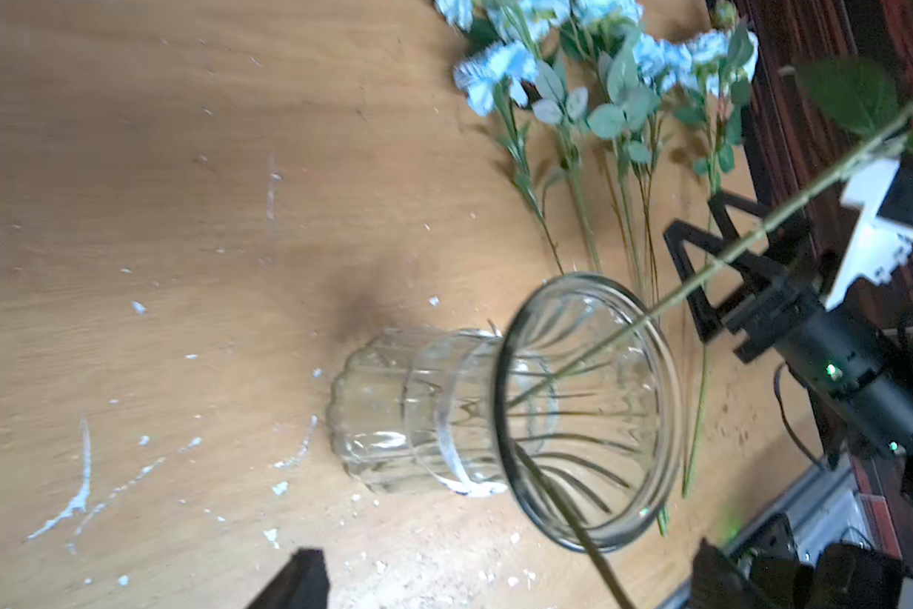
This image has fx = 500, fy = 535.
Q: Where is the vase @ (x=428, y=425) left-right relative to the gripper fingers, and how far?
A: left 3.2 cm
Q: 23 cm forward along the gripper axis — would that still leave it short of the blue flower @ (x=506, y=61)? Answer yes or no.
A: yes
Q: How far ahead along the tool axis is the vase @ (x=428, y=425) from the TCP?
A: about 12.0 cm
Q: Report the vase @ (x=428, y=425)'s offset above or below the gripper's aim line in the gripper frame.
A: down 7.2 cm
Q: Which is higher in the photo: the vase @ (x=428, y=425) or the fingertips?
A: the vase @ (x=428, y=425)
